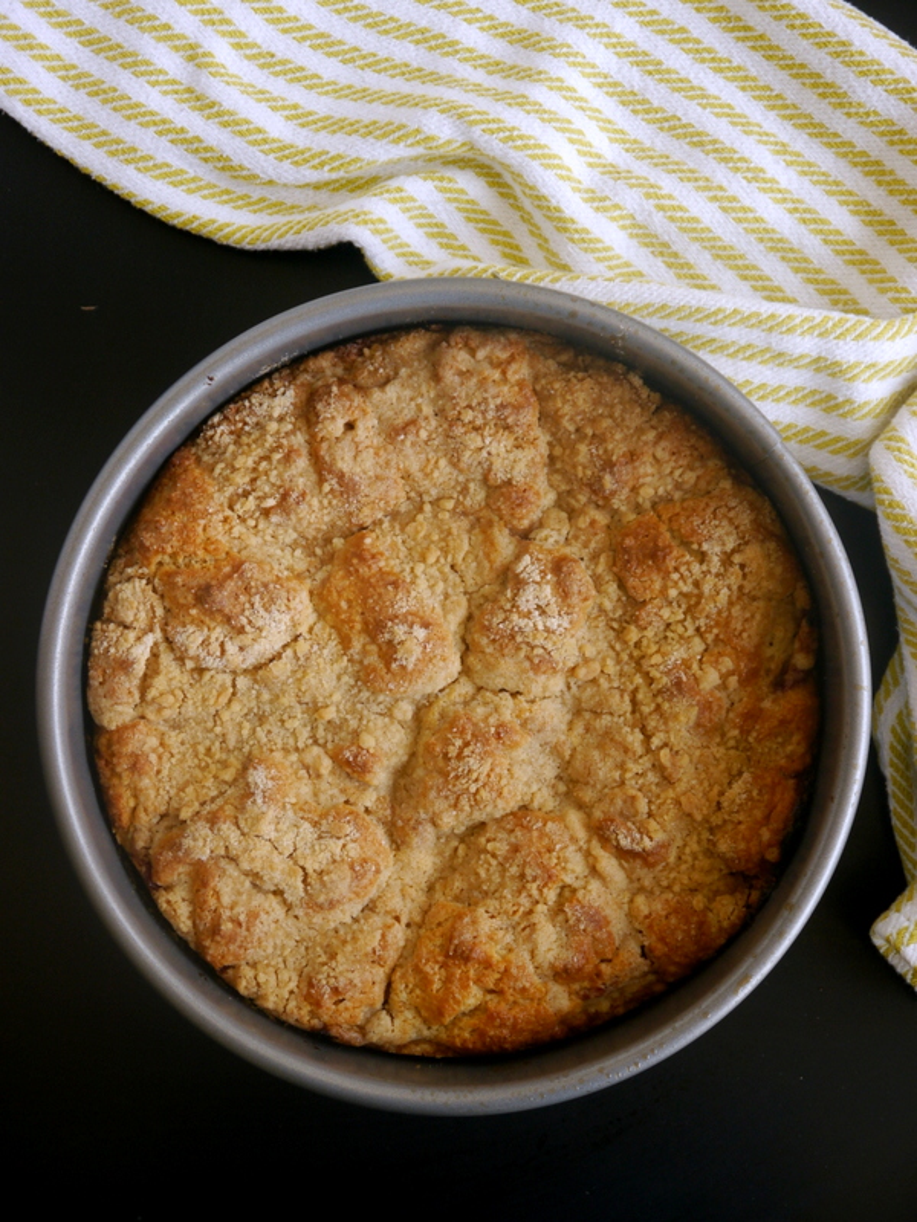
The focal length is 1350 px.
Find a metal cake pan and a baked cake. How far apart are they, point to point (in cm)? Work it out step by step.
Metal cake pan: pixel (473, 1073), depth ≈ 40.1 cm
Baked cake: pixel (456, 694), depth ≈ 40.7 cm
Offset across the image ≈ 11.2 cm
Depth offset = 40.7 - 40.1 = 0.6 cm
Distance = sqrt(offset across the image^2 + depth offset^2) = sqrt(11.2^2 + 0.6^2) = 11.2 cm
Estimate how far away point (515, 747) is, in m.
0.403
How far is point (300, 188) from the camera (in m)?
0.475
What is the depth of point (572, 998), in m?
0.404
